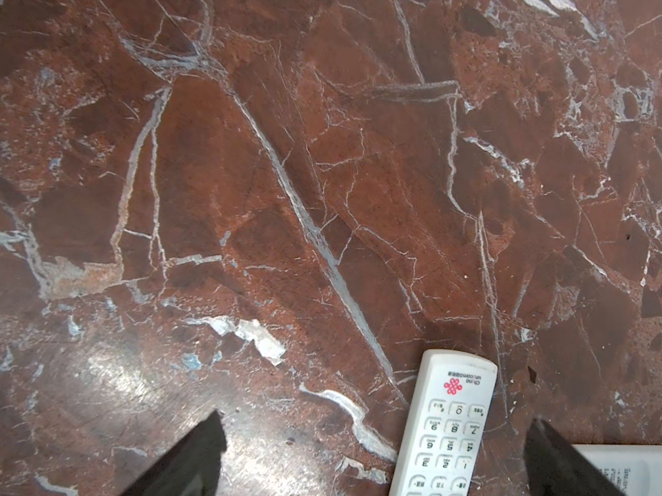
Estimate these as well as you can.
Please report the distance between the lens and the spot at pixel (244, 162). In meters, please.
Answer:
0.198
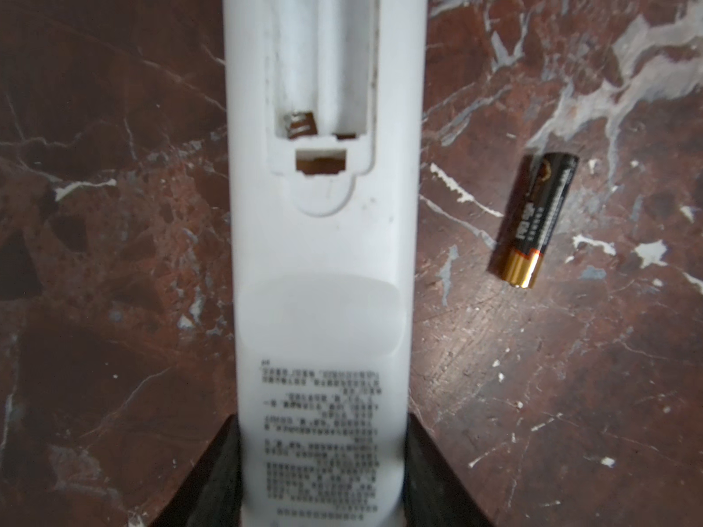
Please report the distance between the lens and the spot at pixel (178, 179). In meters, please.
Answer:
0.108
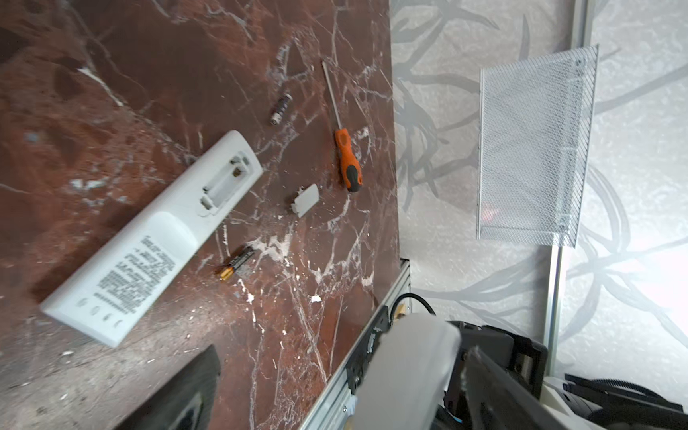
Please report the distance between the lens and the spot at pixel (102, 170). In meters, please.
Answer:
0.181
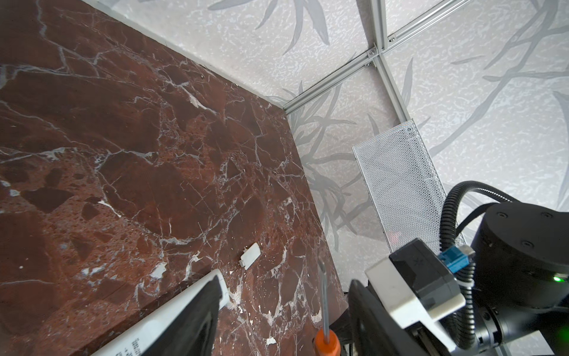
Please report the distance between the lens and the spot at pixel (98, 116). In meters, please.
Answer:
0.254
